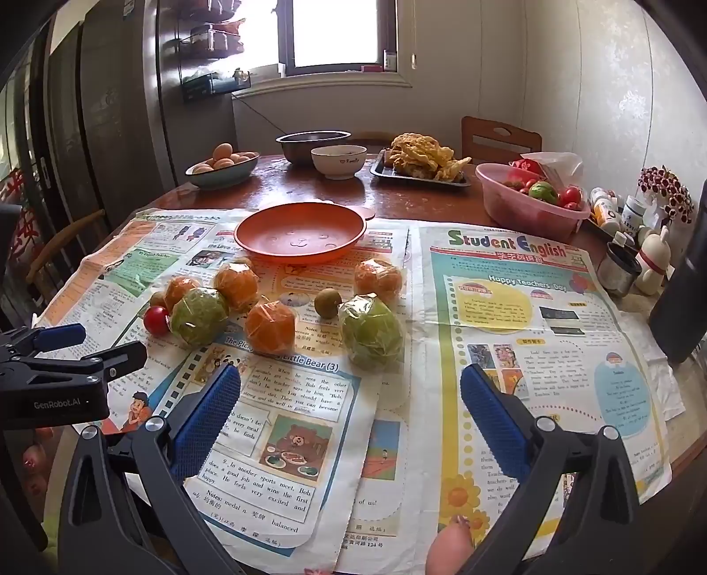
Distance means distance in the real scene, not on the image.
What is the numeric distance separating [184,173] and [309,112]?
0.684m

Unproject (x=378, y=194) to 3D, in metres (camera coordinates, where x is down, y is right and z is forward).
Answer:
(-0.168, 0.048, 0.448)

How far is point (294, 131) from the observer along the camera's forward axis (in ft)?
3.911

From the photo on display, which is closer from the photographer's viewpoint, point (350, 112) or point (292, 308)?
point (292, 308)

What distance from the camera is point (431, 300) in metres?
0.243

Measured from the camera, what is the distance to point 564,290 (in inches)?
9.91

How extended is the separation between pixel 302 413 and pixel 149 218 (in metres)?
0.494

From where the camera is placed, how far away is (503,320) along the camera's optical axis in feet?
0.726

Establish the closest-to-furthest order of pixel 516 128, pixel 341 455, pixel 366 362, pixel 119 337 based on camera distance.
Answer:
pixel 341 455, pixel 366 362, pixel 119 337, pixel 516 128

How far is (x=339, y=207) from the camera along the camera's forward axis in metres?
0.343

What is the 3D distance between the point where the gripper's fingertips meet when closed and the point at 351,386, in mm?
57

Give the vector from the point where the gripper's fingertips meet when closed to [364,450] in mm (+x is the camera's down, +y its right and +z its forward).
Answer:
(59, 8, 15)

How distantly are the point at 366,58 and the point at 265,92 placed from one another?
1.782 ft

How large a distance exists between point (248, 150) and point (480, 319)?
144.2cm

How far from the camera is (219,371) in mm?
96

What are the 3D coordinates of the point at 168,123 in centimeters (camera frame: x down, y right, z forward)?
(-61.2, -66.0, 67.7)

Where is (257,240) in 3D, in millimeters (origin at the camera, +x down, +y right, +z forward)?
(-63, -114, 317)

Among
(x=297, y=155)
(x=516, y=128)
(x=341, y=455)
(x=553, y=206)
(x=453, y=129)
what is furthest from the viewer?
(x=453, y=129)

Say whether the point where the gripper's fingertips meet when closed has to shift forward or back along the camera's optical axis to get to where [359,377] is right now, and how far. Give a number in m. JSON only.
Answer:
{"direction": "forward", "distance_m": 0.054}

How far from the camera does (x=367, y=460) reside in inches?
5.50

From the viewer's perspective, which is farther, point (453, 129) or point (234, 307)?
point (453, 129)

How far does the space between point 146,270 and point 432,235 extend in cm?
38.5

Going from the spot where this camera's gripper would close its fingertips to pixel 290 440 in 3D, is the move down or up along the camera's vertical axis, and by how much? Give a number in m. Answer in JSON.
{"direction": "down", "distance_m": 0.055}

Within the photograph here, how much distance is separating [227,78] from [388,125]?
2.607 ft

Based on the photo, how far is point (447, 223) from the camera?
0.350m

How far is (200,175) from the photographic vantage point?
18.56 inches

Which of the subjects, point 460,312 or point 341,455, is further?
point 460,312
